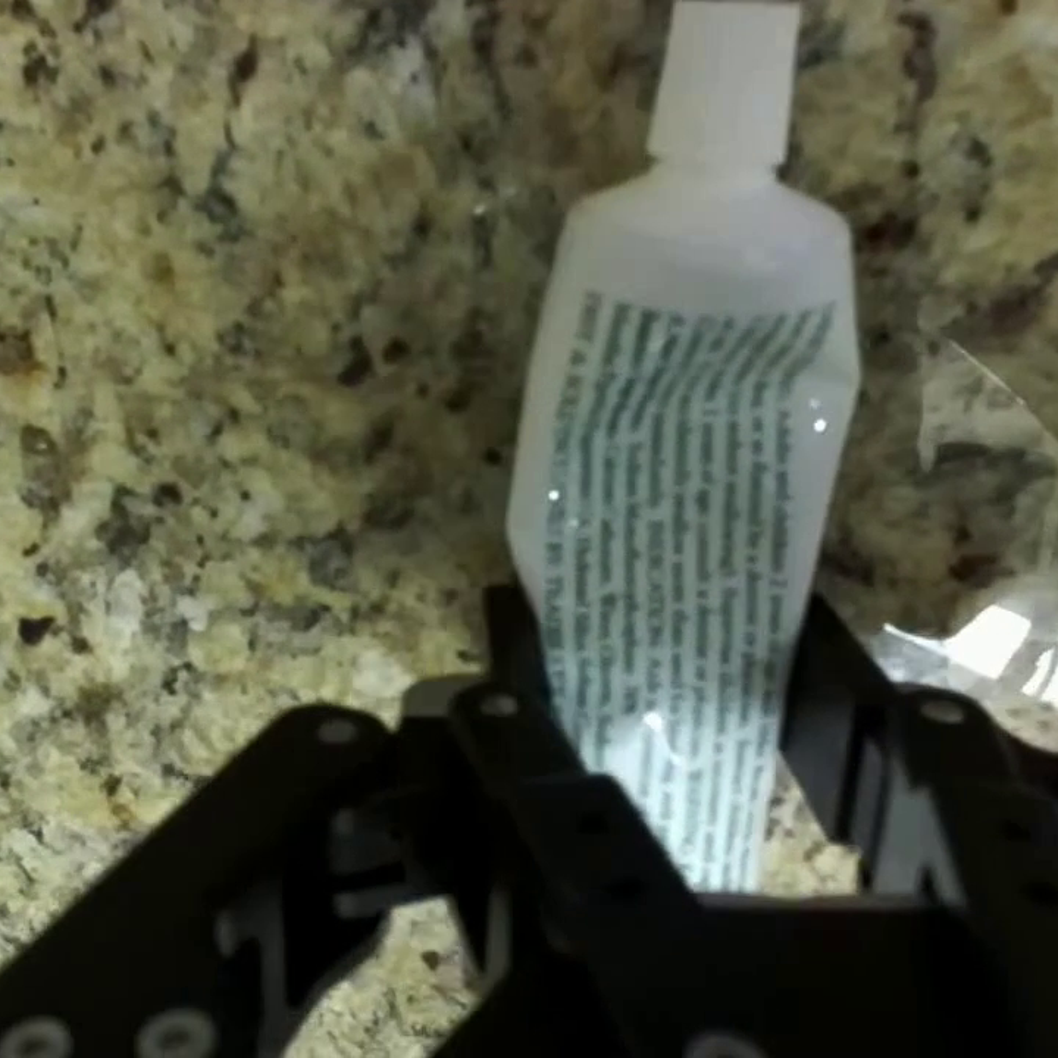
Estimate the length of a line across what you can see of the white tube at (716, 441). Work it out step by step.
True span ≈ 4.3 cm
Opposite edges: (524, 404), (840, 465)
Apparent span = √((840 - 524)² + (465 - 404)²) = 322 px
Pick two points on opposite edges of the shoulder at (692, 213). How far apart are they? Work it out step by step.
True span ≈ 3.4 cm
Opposite edges: (575, 208), (845, 220)
Apparent span = √((845 - 575)² + (220 - 208)²) = 270 px
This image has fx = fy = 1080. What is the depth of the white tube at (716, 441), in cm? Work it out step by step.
Distance = focal length × true span / apparent span = 1080 × 4.3 / 322 = 14.4 cm
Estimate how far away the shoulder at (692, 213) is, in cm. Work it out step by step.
Distance = focal length × true span / apparent span = 1080 × 3.4 / 270 = 13.6 cm
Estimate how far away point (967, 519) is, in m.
0.160
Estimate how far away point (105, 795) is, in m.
0.209
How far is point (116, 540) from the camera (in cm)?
19.0
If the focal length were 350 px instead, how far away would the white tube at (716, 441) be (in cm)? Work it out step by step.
Distance = focal length × true span / apparent span = 350 × 4.3 / 322 = 4.7 cm
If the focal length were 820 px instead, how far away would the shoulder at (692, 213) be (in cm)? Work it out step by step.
Distance = focal length × true span / apparent span = 820 × 3.4 / 270 = 10.3 cm
